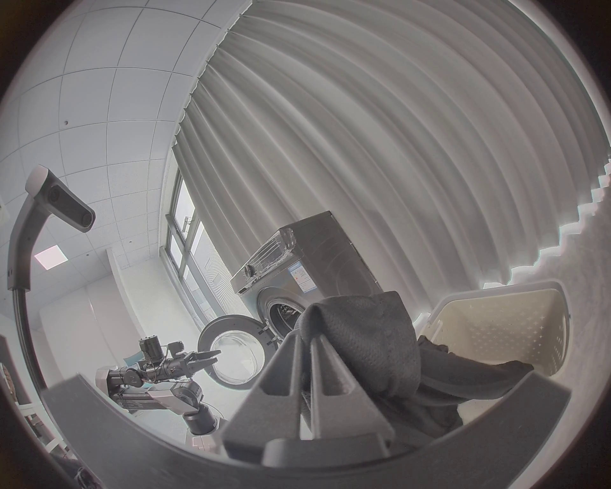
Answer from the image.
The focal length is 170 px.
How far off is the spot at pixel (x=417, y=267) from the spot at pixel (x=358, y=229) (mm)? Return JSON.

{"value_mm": 365}

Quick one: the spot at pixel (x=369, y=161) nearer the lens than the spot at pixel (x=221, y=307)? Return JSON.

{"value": true}

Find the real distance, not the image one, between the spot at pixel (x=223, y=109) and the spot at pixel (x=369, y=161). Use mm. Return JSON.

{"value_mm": 1251}

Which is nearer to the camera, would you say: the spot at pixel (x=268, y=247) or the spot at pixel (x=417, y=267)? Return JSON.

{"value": "spot at pixel (x=268, y=247)"}

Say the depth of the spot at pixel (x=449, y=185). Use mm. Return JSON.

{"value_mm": 576}

